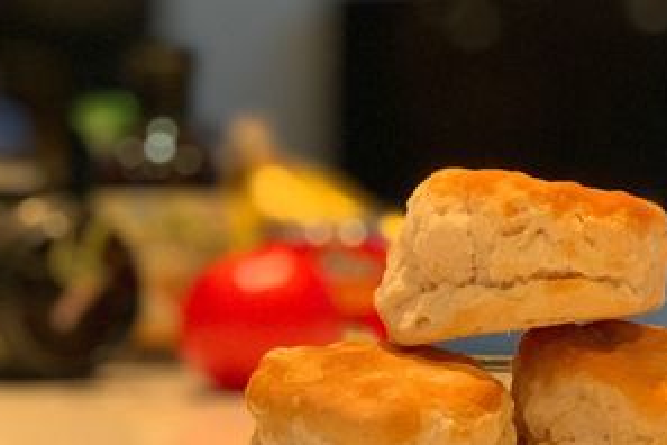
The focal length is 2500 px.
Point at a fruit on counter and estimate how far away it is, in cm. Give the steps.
Pixel: (257, 311)
Endpoints: (183, 347), (324, 277)
Size in the image = sqrt((324 - 183)**2 + (347 - 277)**2) = 157 px
True size ~ 6.2 cm
Depth = focal length * true size / size in the image = 2500 * 6.2 / 157 = 98.7 cm
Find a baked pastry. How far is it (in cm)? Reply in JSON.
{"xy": [519, 257], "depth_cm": 62.0}
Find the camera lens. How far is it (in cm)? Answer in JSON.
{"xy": [37, 288], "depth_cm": 106.7}
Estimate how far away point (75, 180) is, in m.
1.243
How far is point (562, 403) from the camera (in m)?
0.627
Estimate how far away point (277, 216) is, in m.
1.133
